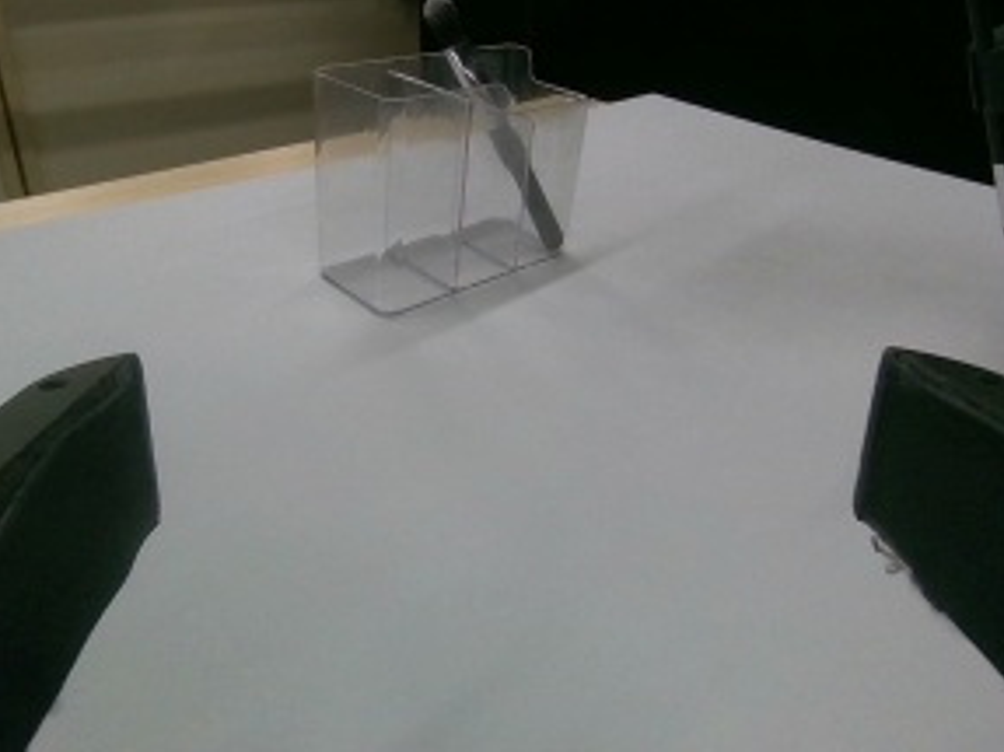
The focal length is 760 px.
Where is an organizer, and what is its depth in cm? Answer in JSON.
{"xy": [449, 155], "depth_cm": 32.8}
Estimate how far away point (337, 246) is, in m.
0.361
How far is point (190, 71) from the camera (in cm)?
152.9
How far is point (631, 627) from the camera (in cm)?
21.4
